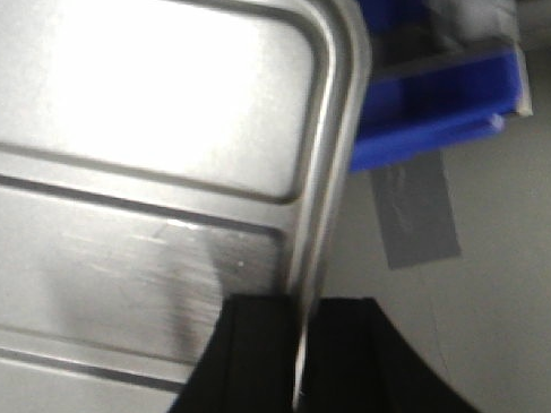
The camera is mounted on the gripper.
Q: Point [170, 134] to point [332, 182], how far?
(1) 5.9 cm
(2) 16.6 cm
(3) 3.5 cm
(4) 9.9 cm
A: 3
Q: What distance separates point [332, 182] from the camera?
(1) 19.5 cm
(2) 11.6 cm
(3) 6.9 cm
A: 2
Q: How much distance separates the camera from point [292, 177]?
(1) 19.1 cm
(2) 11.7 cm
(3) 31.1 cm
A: 2
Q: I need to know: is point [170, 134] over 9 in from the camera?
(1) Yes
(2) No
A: 2
